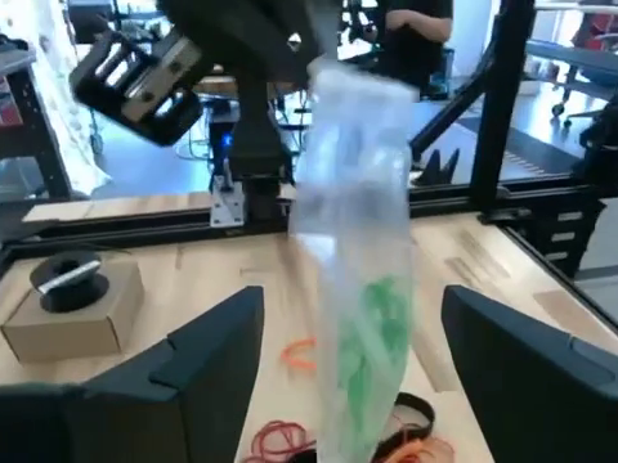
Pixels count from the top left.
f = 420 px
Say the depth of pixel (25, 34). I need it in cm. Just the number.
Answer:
232.2
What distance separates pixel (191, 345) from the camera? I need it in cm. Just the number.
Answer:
7.1
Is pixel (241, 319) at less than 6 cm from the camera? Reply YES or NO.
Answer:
NO
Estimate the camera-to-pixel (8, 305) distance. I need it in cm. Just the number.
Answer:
51.9
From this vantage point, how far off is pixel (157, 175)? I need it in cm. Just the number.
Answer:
284.4
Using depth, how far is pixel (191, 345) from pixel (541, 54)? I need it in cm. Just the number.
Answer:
395.2
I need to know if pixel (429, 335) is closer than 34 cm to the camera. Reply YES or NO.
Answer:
NO
